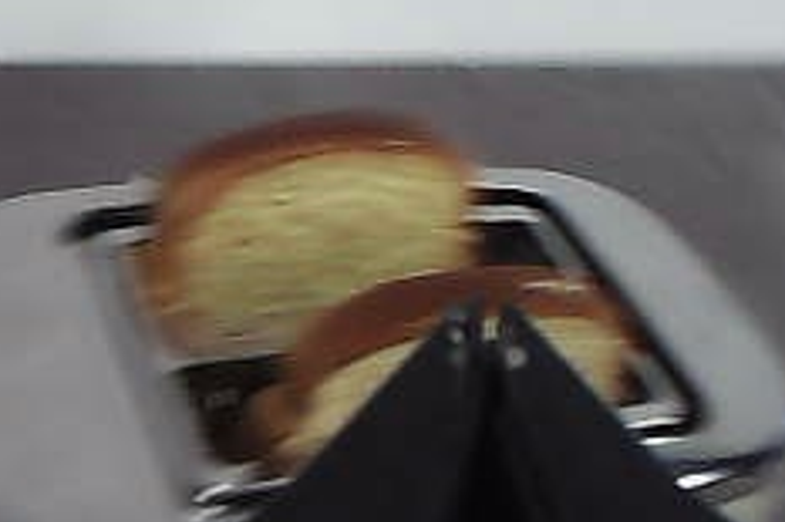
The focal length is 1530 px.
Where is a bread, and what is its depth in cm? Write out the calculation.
Pixel: (291, 217)
Opposite edges: (147, 291), (454, 151)
Span in the image = √((454 − 147)² + (291 − 151)²) = 337 px
Actual span ≈ 9.7 cm
Depth = focal length × actual span / span in the image = 1530 × 9.7 / 337 = 44.0 cm
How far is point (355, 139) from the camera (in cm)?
43.5
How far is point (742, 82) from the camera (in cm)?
107.2
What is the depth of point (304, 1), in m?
0.921
